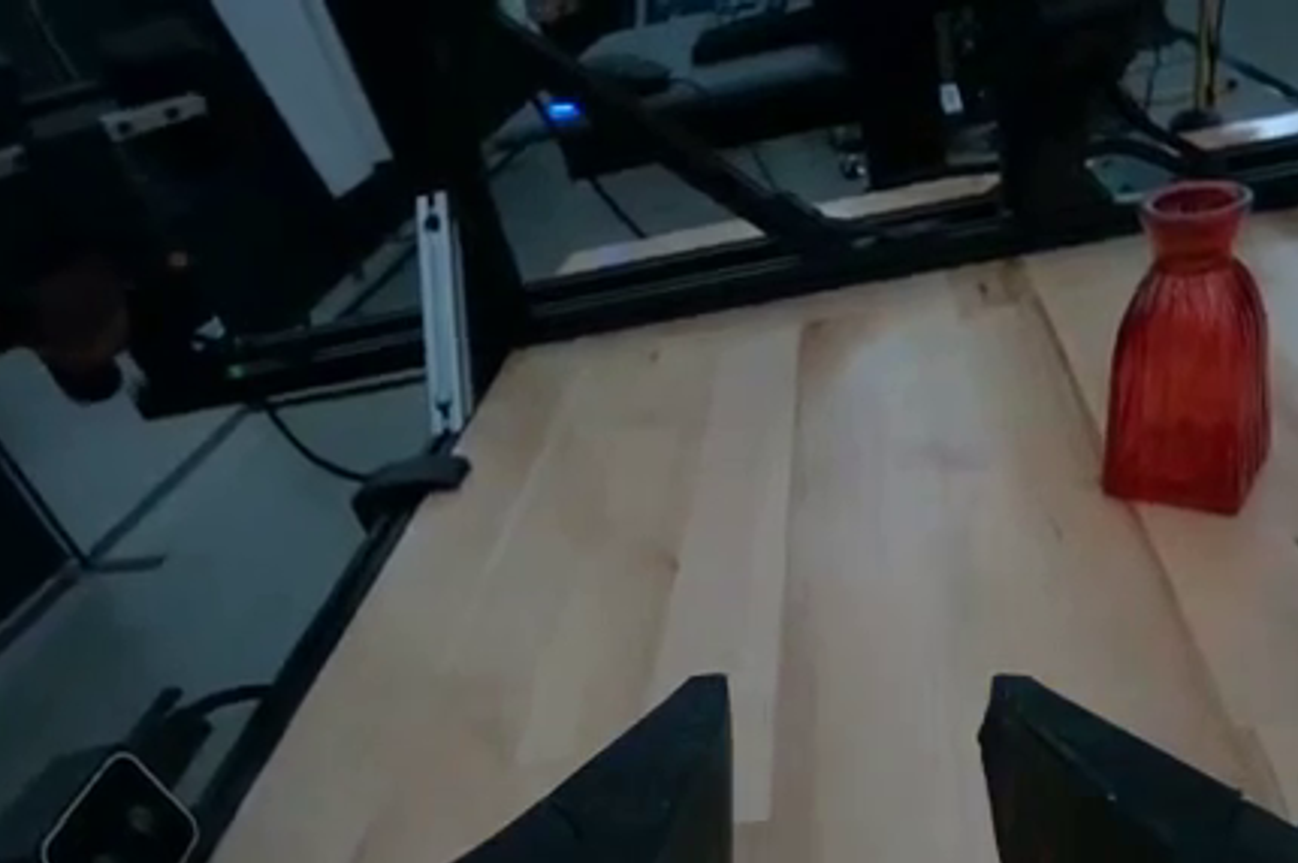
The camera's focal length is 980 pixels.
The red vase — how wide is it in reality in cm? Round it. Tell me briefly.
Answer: About 5 cm, judging by the image.
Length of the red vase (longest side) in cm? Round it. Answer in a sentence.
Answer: I'd say 11 cm.
